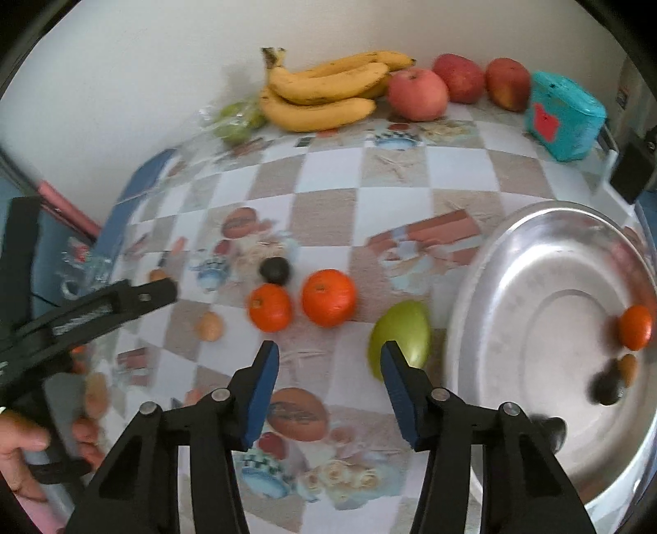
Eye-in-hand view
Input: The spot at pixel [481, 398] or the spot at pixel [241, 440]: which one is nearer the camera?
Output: The spot at pixel [241, 440].
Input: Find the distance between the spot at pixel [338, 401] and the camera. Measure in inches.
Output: 6.4 in.
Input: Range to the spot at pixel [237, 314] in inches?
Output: 8.6 in.
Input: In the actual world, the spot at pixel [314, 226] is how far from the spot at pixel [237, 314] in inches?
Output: 4.2 in.
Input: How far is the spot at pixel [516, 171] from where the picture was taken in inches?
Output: 7.0 in.
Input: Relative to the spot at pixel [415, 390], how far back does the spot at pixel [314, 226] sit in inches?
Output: 5.8 in.
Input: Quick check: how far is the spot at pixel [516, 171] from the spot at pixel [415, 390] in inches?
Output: 9.3 in.
